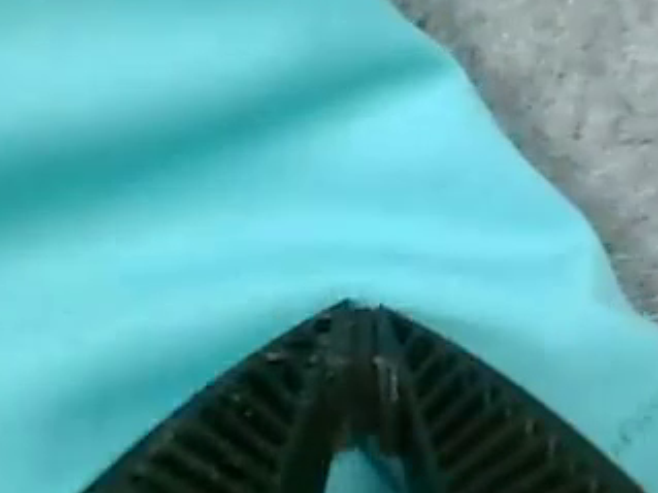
Along the camera's viewing axis, the surface at x=428, y=312 is 13.8 cm out.
The surface at x=419, y=25 appears at a camera distance of 14.0 cm.
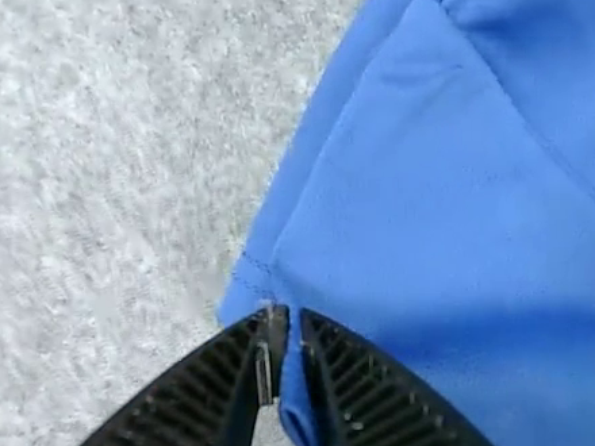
Along the camera's viewing axis, the surface at x=172, y=146 is 18.6 cm out.
The surface at x=359, y=142 appears at a camera distance of 16.0 cm.
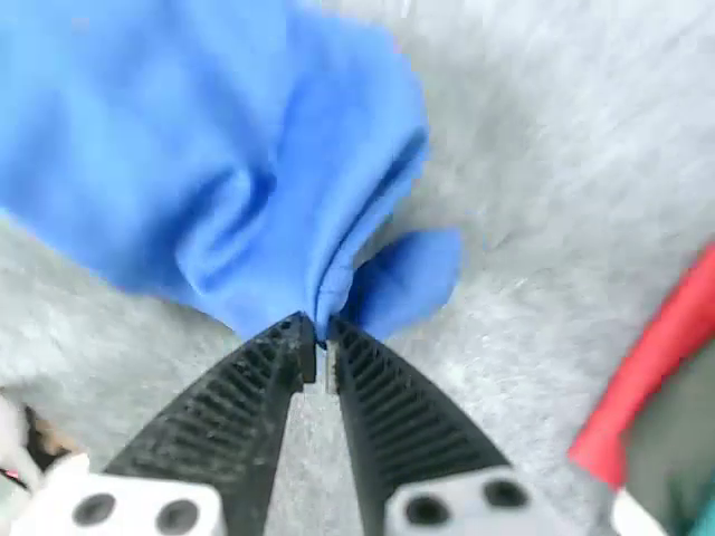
Along the camera's viewing axis, the surface at x=241, y=297 is 19.7 cm out.
The surface at x=594, y=152 appears at a camera distance of 22.8 cm.
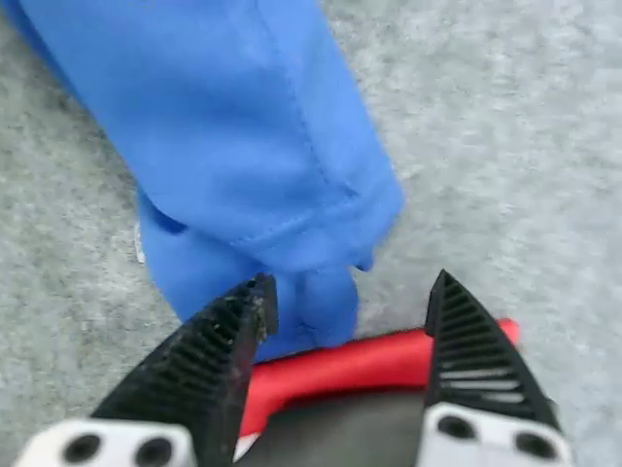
Along the camera's viewing axis, the surface at x=549, y=323 is 21.3 cm out.
The surface at x=37, y=175 appears at a camera distance of 15.3 cm.
